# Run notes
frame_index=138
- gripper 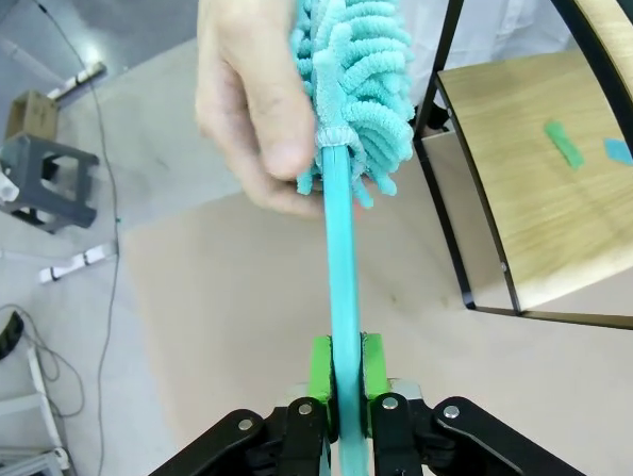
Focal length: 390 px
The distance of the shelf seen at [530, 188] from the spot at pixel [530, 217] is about 2 cm.
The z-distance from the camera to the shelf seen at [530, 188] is 26 cm.
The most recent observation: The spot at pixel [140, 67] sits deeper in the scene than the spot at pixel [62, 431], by 26 cm.
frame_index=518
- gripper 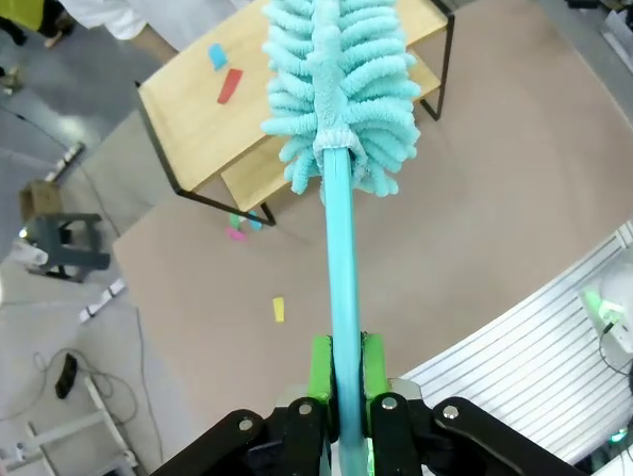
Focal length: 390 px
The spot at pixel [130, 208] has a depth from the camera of 198 cm.
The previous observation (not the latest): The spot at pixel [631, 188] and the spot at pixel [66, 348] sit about 191 cm from each other.
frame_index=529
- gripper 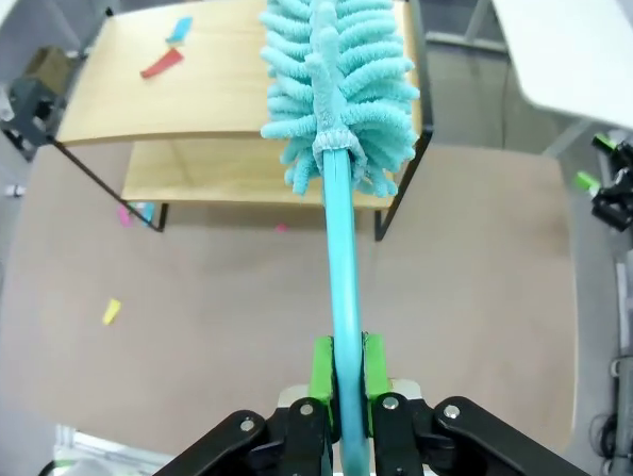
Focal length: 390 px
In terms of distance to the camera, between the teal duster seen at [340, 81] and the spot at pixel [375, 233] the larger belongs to the spot at pixel [375, 233].
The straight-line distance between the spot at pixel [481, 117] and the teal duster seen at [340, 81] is 178 cm.
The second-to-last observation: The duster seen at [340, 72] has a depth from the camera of 12 cm.
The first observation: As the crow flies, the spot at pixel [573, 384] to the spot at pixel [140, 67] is 200 cm.
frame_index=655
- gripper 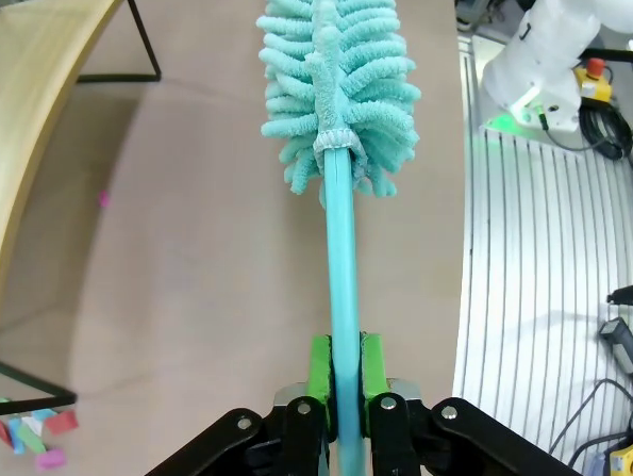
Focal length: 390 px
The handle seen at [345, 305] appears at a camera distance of 13 cm.
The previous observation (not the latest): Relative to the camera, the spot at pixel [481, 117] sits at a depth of 165 cm.
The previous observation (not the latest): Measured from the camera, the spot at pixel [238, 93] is 36 cm away.
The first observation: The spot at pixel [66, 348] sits 144 cm from the camera.
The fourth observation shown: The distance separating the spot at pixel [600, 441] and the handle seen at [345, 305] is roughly 66 cm.
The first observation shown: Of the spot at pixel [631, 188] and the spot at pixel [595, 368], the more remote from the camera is the spot at pixel [595, 368].
